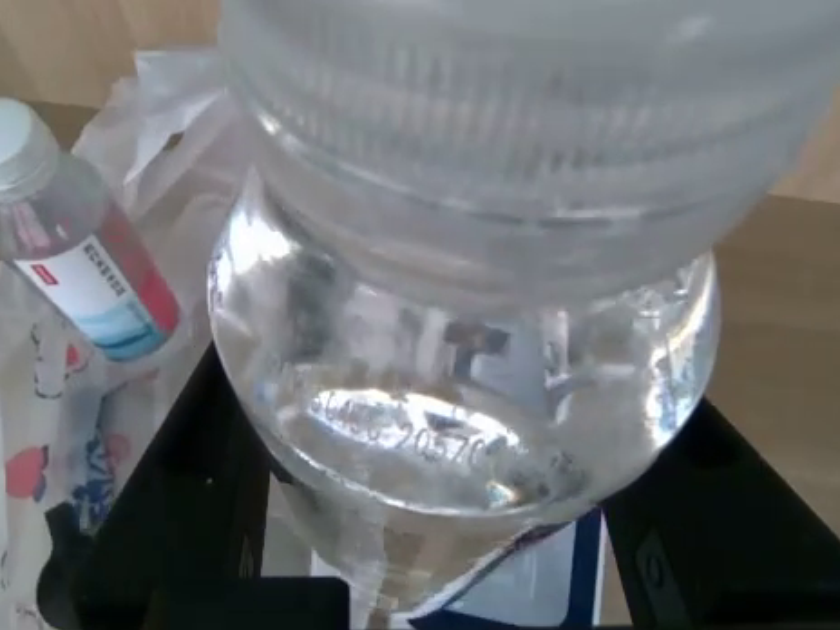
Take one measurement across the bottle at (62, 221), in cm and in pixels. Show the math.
Actual span ≈ 5.5 cm
Edges: (17, 271), (101, 181)
Apparent span = √((101 − 17)² + (271 − 181)²) = 123 px
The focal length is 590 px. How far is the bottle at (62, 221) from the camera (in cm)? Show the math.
Distance = focal length × actual span / apparent span = 590 × 5.5 / 123 = 26.4 cm
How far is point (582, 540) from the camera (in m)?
0.317
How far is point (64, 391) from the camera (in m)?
0.352
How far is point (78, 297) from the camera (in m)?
0.286
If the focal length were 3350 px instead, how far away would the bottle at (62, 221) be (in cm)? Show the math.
Distance = focal length × actual span / apparent span = 3350 × 5.5 / 123 = 149.8 cm
